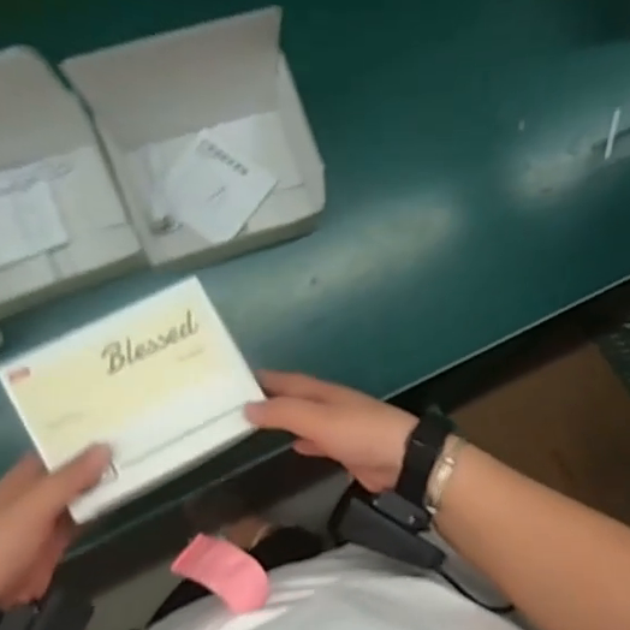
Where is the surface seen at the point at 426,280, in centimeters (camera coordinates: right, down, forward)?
(12.7, -3.7, 73.1)

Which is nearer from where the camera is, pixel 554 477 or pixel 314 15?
pixel 314 15

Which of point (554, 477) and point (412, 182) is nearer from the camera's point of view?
point (412, 182)

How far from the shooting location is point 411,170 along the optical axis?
2.429 ft

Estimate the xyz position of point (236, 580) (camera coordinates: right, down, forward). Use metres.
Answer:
(-0.047, 0.170, 0.434)

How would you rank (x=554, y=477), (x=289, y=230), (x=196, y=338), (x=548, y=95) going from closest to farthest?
1. (x=196, y=338)
2. (x=289, y=230)
3. (x=548, y=95)
4. (x=554, y=477)

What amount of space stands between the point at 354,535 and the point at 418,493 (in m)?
0.052

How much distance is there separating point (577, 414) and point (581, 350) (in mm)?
138

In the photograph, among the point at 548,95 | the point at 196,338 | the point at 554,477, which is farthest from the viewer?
the point at 554,477

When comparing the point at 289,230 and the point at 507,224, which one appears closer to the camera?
the point at 289,230

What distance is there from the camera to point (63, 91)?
0.497 m

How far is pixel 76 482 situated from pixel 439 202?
464 mm

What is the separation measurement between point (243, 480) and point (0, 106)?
93.0 cm

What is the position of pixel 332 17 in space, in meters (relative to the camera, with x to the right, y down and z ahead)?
(0.025, -0.308, 0.717)

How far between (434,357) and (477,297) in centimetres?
8.5

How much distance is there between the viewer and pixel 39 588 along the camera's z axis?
1.537 ft

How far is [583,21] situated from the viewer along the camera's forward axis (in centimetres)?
68.9

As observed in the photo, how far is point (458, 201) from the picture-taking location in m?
0.740

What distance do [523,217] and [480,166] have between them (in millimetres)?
73

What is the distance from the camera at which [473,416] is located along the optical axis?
1383 millimetres

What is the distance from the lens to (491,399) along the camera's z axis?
138.4 centimetres

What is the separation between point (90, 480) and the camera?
467mm

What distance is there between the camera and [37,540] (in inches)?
17.86
